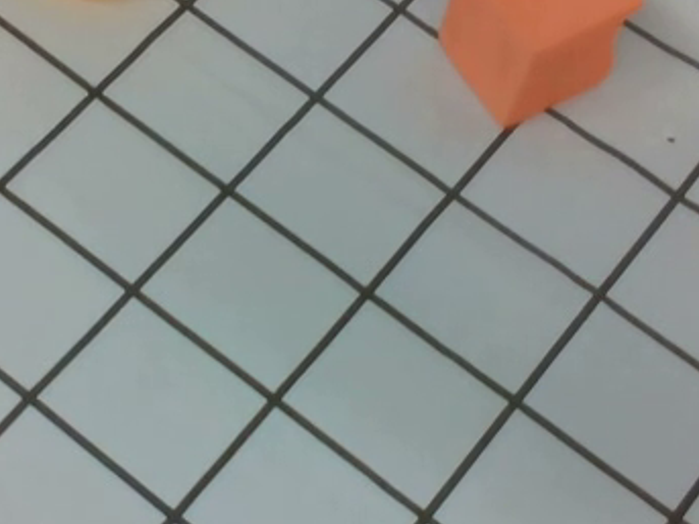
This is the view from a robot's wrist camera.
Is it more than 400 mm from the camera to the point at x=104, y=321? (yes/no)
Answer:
no
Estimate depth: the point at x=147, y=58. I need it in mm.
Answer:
About 356 mm.
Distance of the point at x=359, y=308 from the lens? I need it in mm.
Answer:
That's 328 mm.
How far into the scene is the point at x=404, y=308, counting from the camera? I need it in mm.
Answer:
330 mm.
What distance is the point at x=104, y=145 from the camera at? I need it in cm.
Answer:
34.1 cm from the camera.
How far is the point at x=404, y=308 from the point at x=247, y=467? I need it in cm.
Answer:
About 6.2 cm apart.
